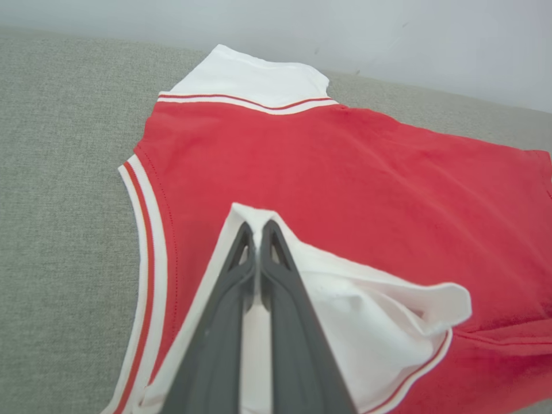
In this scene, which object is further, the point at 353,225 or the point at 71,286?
the point at 353,225

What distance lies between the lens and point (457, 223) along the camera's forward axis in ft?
0.75

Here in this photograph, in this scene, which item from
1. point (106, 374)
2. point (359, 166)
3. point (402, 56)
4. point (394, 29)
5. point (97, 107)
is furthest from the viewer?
point (402, 56)

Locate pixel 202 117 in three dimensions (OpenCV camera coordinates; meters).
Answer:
(-0.053, -0.064, 0.195)

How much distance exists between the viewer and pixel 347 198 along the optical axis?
0.680 feet

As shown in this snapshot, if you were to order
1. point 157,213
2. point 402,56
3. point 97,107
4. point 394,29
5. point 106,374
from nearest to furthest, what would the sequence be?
point 106,374
point 157,213
point 97,107
point 394,29
point 402,56

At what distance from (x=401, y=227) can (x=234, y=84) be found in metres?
0.17

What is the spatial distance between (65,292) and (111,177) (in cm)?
7.0

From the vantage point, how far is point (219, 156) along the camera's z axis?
188 millimetres

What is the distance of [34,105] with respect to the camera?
6.82 inches

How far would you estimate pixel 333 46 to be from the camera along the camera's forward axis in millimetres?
431

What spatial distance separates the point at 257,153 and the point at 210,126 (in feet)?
0.13

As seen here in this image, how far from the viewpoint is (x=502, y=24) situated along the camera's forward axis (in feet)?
1.41

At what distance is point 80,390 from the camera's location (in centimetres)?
12.1

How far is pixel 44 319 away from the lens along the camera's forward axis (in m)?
0.13

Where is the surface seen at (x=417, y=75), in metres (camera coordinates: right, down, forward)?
(0.249, -0.234, 0.504)

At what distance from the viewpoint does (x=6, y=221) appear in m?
0.14

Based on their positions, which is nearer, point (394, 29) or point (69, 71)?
point (69, 71)

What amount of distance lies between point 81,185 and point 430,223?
244 millimetres

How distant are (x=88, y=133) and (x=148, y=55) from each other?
0.10 m

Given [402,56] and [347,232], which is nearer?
[347,232]

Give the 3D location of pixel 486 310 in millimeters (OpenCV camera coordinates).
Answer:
(145, 72, 203)

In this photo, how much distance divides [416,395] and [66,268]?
202 millimetres
